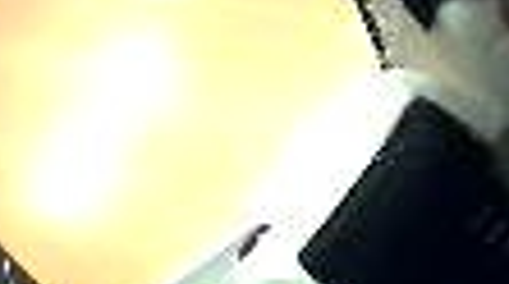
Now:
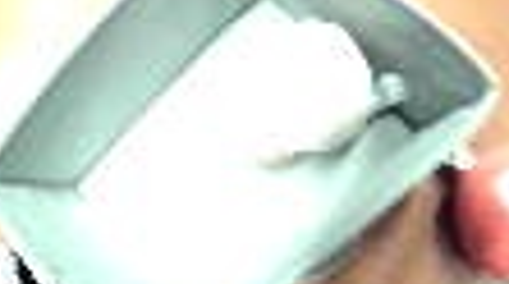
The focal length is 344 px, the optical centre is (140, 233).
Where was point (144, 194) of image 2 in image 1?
out of view
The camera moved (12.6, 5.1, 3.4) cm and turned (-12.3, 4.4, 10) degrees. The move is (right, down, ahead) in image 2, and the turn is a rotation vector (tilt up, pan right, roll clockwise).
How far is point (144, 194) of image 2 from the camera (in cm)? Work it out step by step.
Match in image 1: out of view, so can't triangulate
Estimated depth ~ 39.7 cm
